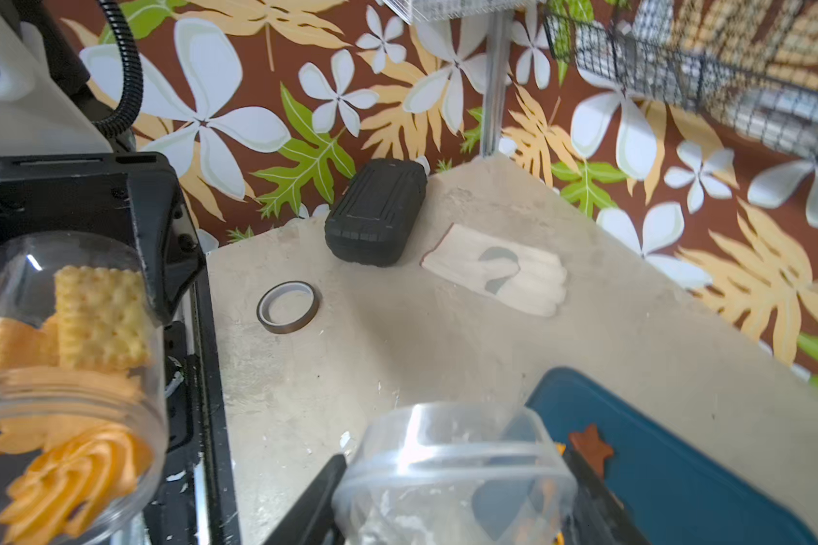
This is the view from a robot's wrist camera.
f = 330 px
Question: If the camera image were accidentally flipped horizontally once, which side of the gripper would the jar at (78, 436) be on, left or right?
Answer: Right.

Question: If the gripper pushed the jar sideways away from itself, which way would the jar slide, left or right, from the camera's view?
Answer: Left.

